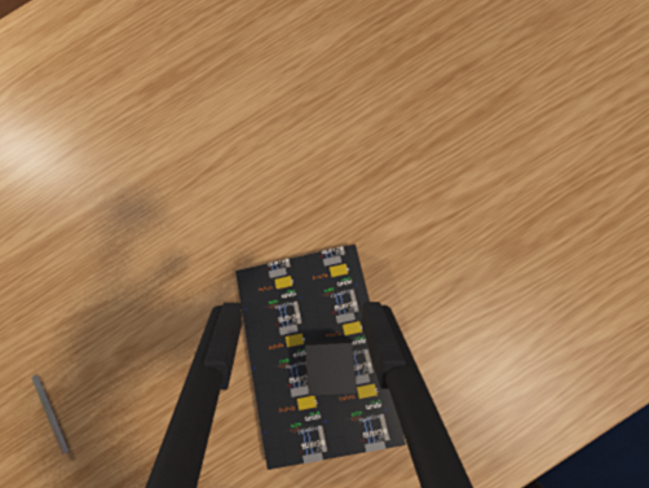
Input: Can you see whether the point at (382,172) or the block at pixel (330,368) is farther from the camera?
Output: The point at (382,172).
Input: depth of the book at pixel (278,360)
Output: 31.0 cm.
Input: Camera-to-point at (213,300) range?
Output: 33.8 cm.
